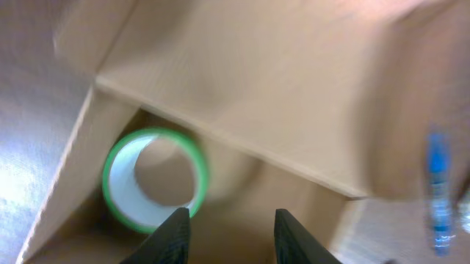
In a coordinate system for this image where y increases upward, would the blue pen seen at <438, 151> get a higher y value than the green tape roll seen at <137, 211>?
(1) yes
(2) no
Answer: (1) yes
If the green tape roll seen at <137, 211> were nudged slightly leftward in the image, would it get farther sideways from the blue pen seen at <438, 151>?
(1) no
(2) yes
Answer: (2) yes
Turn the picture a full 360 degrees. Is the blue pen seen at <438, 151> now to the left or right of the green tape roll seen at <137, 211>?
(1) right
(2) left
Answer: (1) right
